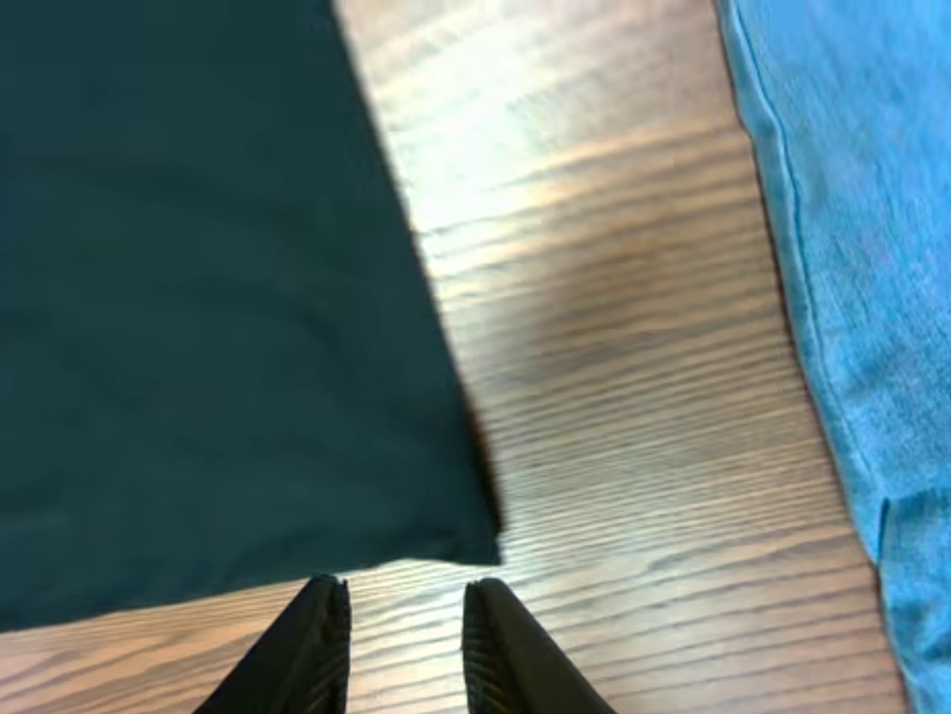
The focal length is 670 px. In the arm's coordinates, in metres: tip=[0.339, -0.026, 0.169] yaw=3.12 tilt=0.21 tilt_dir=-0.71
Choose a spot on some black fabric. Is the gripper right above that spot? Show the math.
Black fabric: at (110, 408)
Going straight down, the gripper lands at: (480, 329)
Offset right in the image ≈ -0.166 m
Offset up in the image ≈ -0.045 m
Image right, in the arm's axes = (cos(yaw), sin(yaw)) = (cos(3.12), sin(3.12)) = (-1.000, 0.022)
Image up, in the arm's axes = (-sin(yaw), cos(yaw)) = (-0.022, -1.000)
Move = offset right × image right + offset up × image up = -0.166 × (-1.000, 0.022) + (-0.045) × (-0.022, -1.000) = (0.167, 0.041) m
Goal = tip + move = (0.339, -0.026) + (0.167, 0.041) = (0.506, 0.015) m
Distance to move = √(0.167² + 0.041²) = 0.172 m
Lined up (within 0.02 m)? 0.172 ≥ 0.02, so no
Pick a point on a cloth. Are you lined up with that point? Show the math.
Cloth: at (900, 93)
Going straight down, the gripper lands at: (480, 329)
Offset right in the image ≈ 0.124 m
Offset up in the image ≈ 0.083 m
Image right, in the arm's axes = (cos(yaw), sin(yaw)) = (cos(3.12), sin(3.12)) = (-1.000, 0.022)
Image up, in the arm's axes = (-sin(yaw), cos(yaw)) = (-0.022, -1.000)
Move = offset right × image right + offset up × image up = 0.124 × (-1.000, 0.022) + 0.083 × (-0.022, -1.000) = (-0.126, -0.080) m
Goal = tip + move = (0.339, -0.026) + (-0.126, -0.080) = (0.213, -0.106) m
Distance to move = √((-0.126)² + (-0.080)²) = 0.149 m
Lined up (within 0.02 m)? 0.149 ≥ 0.02, so no
